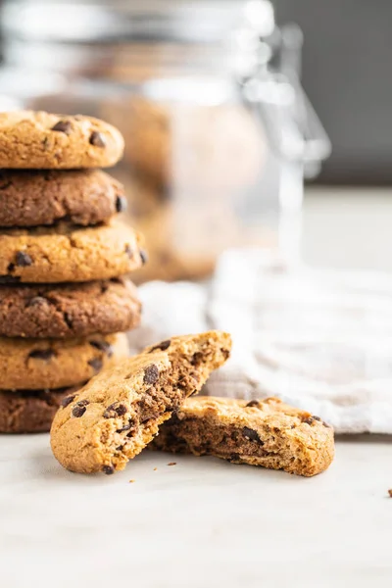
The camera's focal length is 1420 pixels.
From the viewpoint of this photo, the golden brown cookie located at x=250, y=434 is 0.48 m away.
